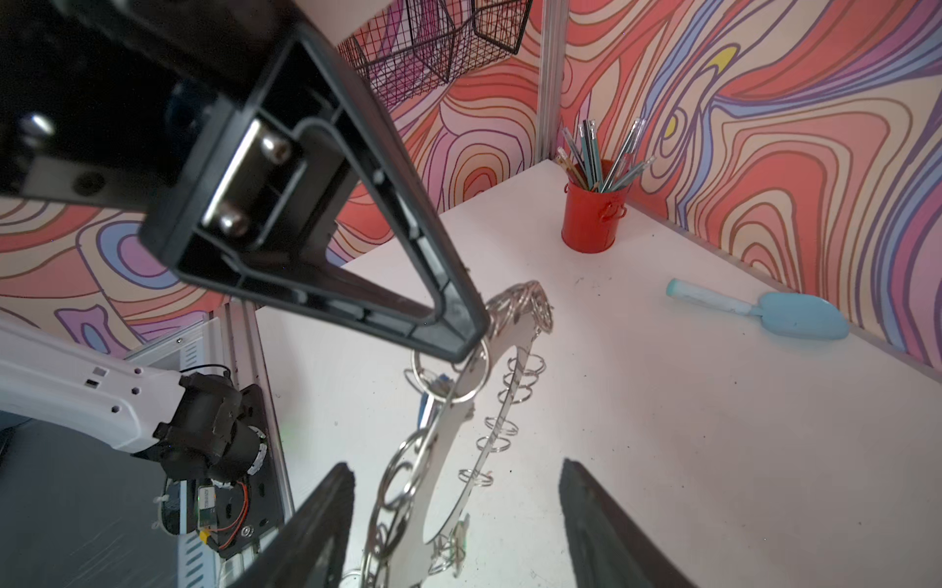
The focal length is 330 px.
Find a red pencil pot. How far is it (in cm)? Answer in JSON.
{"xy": [593, 211], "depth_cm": 52.1}
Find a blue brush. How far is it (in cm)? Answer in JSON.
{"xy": [796, 315], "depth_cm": 43.8}
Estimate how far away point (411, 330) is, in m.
0.090
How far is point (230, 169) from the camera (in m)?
0.075
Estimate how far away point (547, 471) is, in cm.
37.9
